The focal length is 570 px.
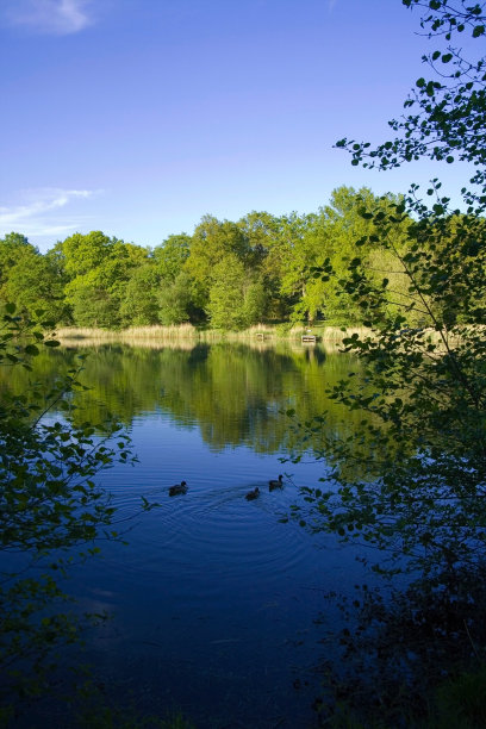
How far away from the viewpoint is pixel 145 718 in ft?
17.2

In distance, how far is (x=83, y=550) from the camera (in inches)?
372

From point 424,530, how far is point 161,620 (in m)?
3.70

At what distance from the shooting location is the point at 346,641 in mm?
6488

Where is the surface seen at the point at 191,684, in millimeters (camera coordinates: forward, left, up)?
(5980, 545, -3365)

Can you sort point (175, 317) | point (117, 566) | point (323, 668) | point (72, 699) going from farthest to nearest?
point (175, 317), point (117, 566), point (323, 668), point (72, 699)

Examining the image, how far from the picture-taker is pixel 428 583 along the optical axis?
686 cm

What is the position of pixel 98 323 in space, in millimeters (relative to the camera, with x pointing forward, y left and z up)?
(79000, 20113, 5711)

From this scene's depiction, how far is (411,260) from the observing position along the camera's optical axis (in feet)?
18.0

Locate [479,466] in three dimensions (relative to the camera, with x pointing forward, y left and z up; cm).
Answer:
(588, -245, -105)

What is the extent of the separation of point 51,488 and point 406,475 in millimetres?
3494

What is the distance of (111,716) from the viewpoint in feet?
17.1

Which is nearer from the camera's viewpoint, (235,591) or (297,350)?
(235,591)

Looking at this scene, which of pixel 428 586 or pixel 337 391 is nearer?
pixel 337 391

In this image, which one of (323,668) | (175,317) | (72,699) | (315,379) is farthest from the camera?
(175,317)

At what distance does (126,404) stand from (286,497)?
540 inches

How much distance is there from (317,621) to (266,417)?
14.5 metres

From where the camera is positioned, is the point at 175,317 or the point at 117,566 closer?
the point at 117,566

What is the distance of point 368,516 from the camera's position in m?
5.42

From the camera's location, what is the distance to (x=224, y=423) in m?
20.8

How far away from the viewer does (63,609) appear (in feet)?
24.7

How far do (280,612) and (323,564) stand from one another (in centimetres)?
165

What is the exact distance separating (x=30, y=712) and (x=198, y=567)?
365 cm
